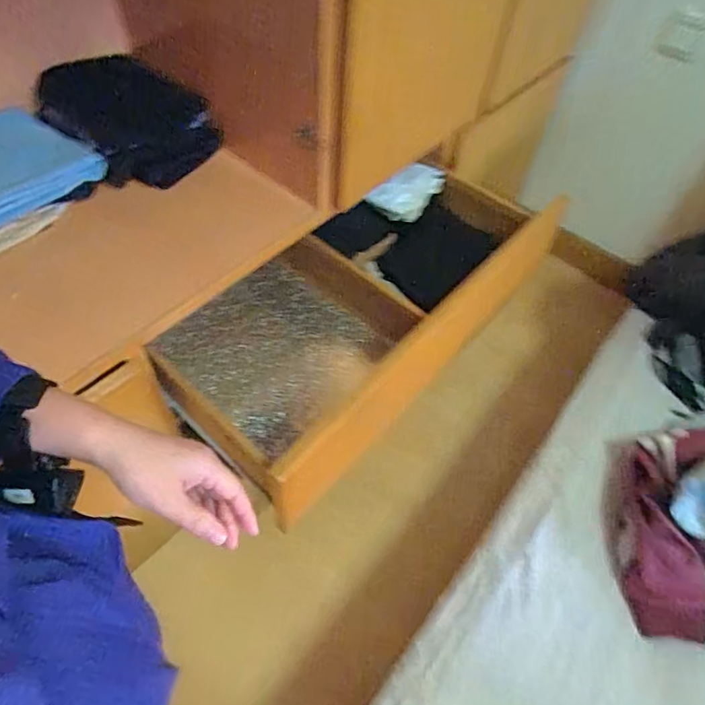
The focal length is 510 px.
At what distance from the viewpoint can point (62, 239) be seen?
0.942 m

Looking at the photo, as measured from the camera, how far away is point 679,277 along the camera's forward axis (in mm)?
1070

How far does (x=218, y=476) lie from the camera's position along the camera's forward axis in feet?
1.334

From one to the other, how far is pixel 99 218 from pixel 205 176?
0.216 meters

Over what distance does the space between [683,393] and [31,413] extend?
1.124 m

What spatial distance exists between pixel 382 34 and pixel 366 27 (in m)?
0.028

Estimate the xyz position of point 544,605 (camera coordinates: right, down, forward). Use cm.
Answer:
(30.0, 39.4, 83.3)

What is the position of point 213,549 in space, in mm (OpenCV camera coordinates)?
(-289, 405, 1084)

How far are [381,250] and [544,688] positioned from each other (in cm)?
78.0

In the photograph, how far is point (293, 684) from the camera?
1.046 m

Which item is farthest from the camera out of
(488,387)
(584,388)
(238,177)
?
(488,387)

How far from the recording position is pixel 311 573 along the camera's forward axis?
1110 mm

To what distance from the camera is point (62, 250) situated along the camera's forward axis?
94.5 centimetres

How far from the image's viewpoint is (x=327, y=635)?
1085 mm

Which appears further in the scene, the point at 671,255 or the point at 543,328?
the point at 543,328

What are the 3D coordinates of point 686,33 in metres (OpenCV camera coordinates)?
(0.770, -0.738, 1.153)

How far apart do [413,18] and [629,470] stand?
80.1cm

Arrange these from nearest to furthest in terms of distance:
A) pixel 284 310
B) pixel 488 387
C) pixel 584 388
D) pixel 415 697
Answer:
pixel 415 697 < pixel 284 310 < pixel 584 388 < pixel 488 387

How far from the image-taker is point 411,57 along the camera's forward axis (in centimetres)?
82.9

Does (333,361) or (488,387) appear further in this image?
(488,387)

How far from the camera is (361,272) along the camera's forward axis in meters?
0.931

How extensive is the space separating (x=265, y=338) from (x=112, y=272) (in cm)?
31.6
